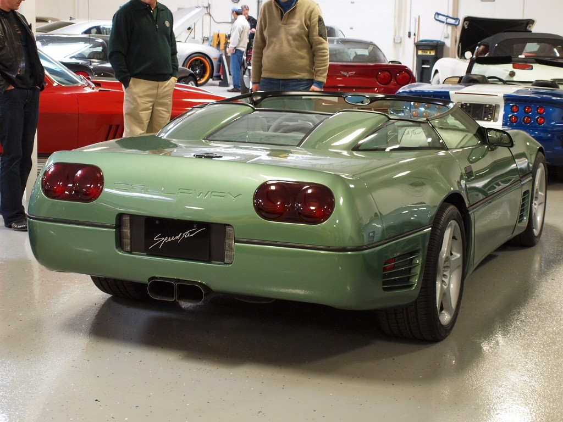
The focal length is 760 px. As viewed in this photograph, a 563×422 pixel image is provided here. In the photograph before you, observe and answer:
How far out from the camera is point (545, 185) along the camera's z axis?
480 cm

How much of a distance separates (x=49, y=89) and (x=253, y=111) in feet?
10.5

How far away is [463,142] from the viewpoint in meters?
3.55

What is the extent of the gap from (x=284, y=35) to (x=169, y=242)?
131 inches

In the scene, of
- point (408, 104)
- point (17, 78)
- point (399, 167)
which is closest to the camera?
point (399, 167)

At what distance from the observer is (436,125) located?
348 centimetres

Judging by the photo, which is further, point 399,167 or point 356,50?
point 356,50

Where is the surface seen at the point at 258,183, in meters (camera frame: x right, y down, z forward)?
(-0.08, -0.09, 2.54)

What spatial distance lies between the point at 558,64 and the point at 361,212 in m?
6.42

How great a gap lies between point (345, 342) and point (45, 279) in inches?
65.1

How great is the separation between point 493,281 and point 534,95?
9.59 feet

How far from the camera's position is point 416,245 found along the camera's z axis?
8.96 ft

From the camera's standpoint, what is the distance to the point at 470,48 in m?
11.7

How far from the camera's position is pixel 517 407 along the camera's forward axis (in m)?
2.43

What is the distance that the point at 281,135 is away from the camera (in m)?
3.19

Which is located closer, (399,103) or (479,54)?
(399,103)

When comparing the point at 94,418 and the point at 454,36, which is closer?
the point at 94,418

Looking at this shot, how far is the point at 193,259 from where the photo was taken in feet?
8.68

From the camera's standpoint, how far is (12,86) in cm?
466

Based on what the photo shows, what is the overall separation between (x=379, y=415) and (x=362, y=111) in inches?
53.6

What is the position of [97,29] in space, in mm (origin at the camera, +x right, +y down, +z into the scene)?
(-3189, -3151, 13234)

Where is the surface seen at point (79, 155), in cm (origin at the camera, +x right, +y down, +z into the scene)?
(-75, -21, 284)

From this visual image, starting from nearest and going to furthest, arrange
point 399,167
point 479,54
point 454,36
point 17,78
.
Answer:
point 399,167
point 17,78
point 479,54
point 454,36
